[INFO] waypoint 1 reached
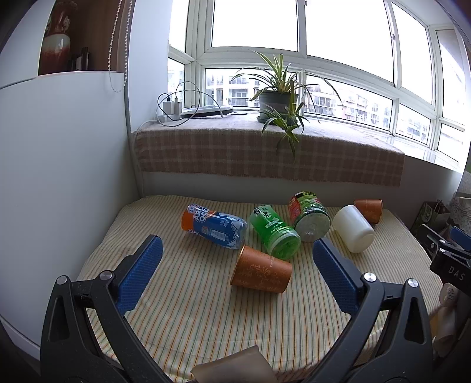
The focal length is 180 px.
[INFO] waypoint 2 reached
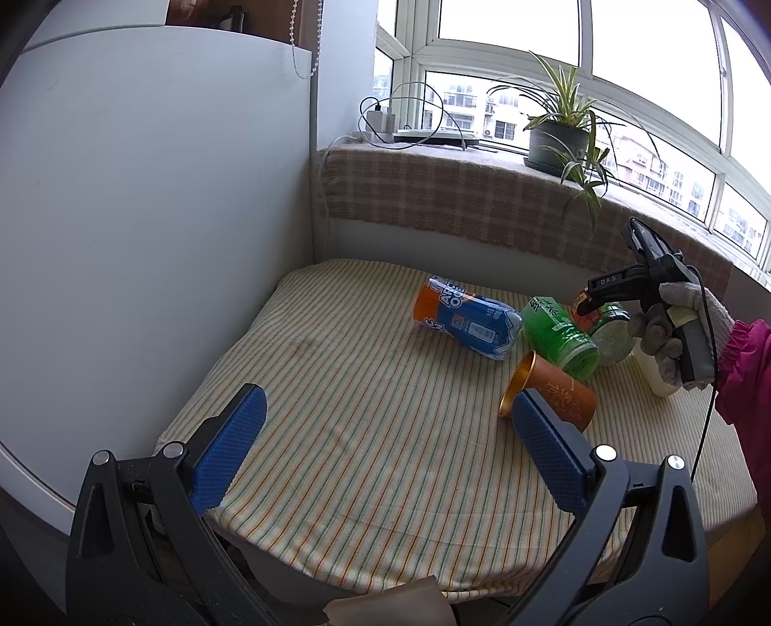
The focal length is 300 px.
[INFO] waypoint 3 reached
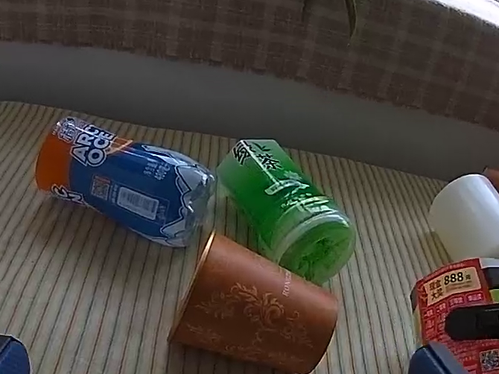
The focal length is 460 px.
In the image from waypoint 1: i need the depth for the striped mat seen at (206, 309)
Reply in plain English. Roughly 23.2 centimeters.
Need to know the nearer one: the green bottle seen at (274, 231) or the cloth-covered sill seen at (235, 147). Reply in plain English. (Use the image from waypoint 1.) The green bottle is nearer the lens.
